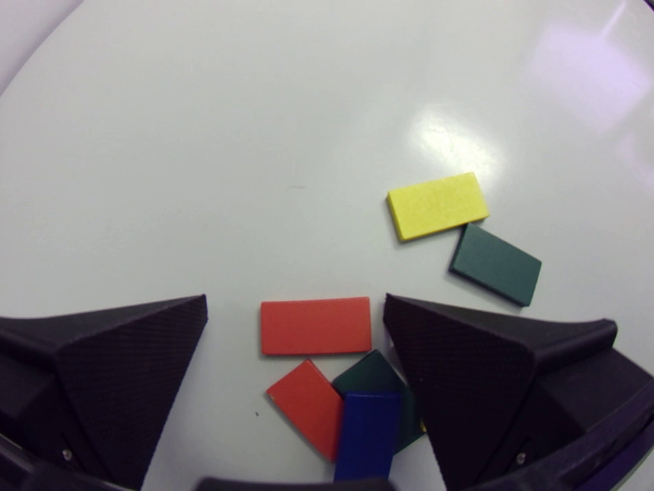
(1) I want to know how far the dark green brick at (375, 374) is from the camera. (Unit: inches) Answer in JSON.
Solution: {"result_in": 4.4}
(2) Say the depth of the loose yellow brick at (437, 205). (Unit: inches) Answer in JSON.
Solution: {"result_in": 4.7}
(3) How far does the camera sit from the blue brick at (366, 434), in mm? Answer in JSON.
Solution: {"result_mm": 99}
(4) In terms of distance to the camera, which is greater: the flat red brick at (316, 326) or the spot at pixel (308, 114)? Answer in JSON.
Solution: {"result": "spot at pixel (308, 114)"}
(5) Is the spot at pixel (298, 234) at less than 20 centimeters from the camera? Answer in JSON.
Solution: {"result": true}
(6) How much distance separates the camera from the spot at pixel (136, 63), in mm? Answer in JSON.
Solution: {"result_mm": 158}
